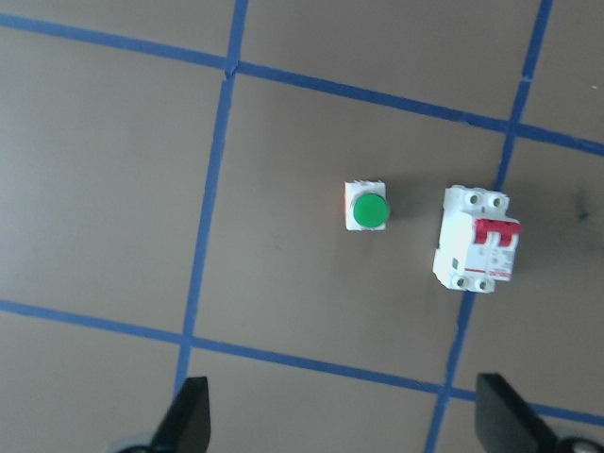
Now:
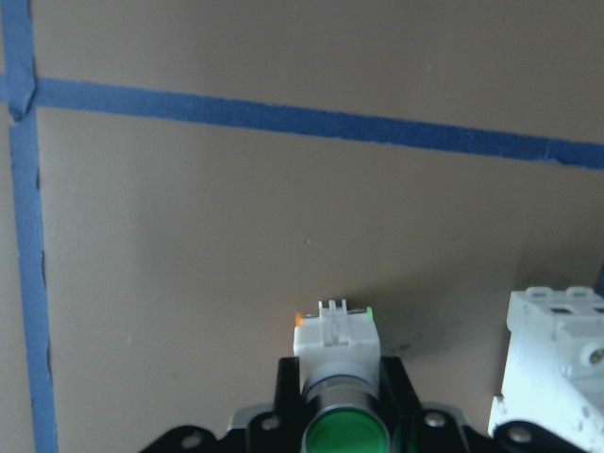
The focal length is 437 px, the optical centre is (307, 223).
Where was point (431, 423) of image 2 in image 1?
on the gripper
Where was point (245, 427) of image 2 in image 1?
on the gripper
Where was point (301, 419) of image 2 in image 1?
on the gripper
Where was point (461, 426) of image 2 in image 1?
on the gripper
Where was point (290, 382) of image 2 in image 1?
on the gripper
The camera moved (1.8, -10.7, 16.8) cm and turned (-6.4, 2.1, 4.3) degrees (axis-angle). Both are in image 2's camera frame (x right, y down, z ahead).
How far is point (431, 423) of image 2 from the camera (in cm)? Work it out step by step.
Match in image 1: it moves with the camera, so can't triangulate
Depth by eye ≈ 11.1 cm
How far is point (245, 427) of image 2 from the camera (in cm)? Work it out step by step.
Match in image 1: it moves with the camera, so can't triangulate
Depth by eye ≈ 11.3 cm
